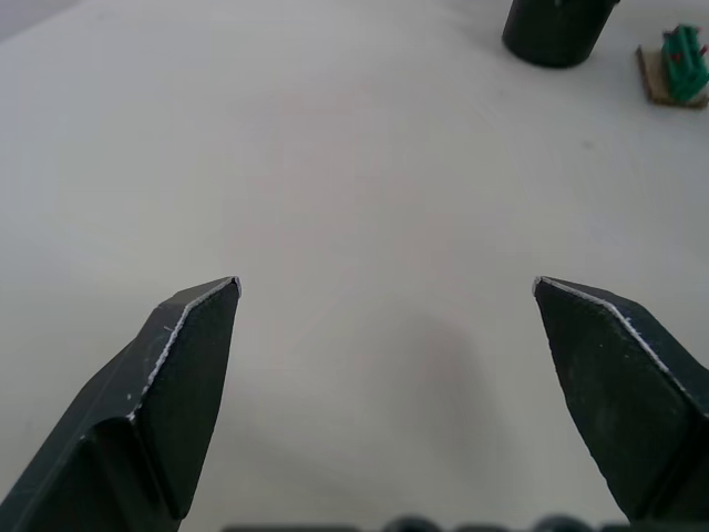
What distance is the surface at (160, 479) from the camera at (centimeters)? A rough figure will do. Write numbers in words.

Six centimetres

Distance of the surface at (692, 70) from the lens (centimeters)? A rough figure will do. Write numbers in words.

Twenty centimetres

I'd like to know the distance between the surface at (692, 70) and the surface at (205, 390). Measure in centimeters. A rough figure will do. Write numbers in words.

Twenty-five centimetres

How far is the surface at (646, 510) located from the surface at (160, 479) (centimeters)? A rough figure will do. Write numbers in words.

Seven centimetres

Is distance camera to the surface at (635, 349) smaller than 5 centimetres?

No

